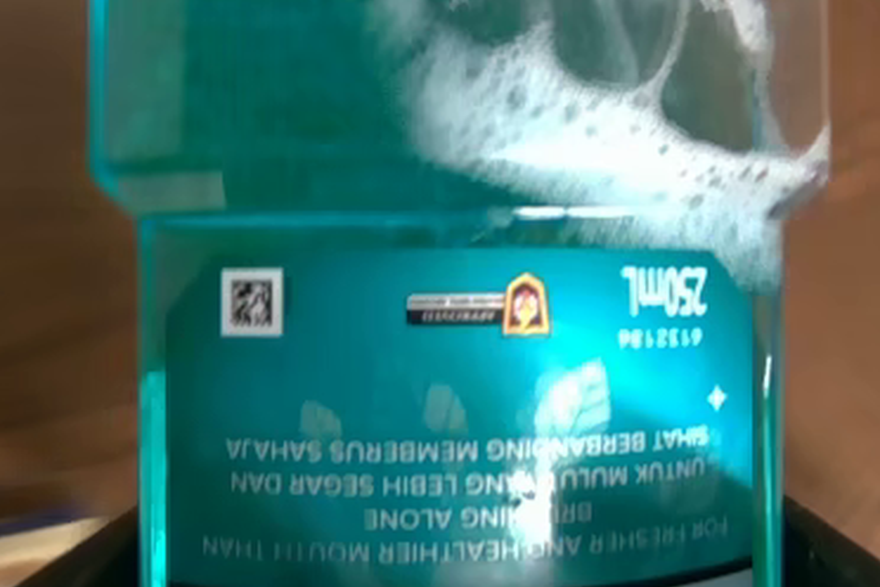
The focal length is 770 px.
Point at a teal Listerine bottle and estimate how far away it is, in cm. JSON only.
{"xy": [462, 117], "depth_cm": 6.8}
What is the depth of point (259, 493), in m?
0.064
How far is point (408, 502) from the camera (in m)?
0.063
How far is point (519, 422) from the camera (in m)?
0.065
